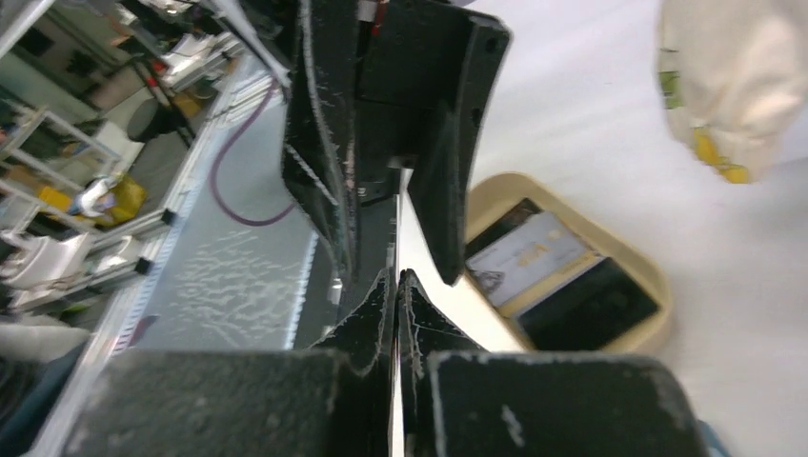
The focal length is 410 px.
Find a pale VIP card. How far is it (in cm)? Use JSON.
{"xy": [536, 249], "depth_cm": 34.7}
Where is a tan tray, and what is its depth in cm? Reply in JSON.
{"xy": [506, 188], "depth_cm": 38.1}
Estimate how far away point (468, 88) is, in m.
0.192
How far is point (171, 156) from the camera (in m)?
3.791
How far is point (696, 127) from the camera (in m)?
0.215
